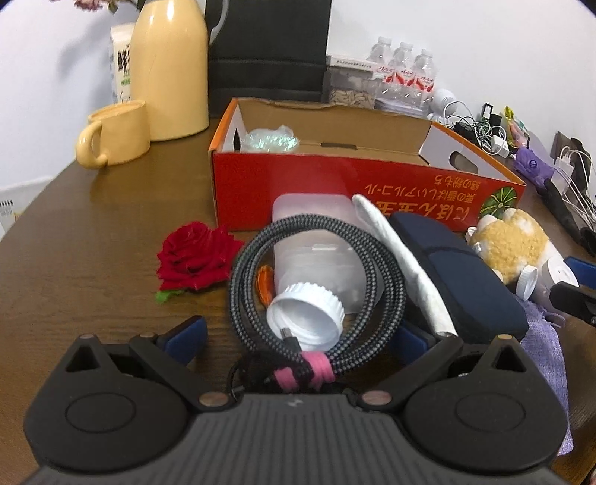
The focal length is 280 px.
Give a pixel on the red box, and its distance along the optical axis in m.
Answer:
[335, 179], 0.202 m

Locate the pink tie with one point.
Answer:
(320, 365)

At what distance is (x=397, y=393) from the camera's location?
61mm

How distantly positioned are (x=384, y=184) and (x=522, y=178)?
57.9cm

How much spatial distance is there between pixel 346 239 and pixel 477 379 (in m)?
0.098

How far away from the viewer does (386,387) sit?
6.4 centimetres

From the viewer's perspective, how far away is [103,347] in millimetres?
79

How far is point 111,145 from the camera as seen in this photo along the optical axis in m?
0.307

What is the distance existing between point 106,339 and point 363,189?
213 mm

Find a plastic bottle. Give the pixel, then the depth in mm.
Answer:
(316,261), 150 mm

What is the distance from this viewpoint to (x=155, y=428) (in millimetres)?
44

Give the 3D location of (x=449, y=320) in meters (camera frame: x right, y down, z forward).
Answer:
(0.072, 0.034, 0.114)

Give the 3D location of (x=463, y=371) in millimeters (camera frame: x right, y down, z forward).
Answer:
(59, 43, 78)

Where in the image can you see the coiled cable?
(316, 283)

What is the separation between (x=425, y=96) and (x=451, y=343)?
2.373 ft

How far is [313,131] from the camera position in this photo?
0.395 meters

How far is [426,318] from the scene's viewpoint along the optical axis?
0.392ft

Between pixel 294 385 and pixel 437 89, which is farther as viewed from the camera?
pixel 437 89

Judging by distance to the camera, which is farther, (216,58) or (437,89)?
(437,89)

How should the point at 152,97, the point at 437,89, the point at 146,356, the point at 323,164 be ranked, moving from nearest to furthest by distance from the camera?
the point at 146,356
the point at 323,164
the point at 152,97
the point at 437,89

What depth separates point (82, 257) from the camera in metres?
0.189
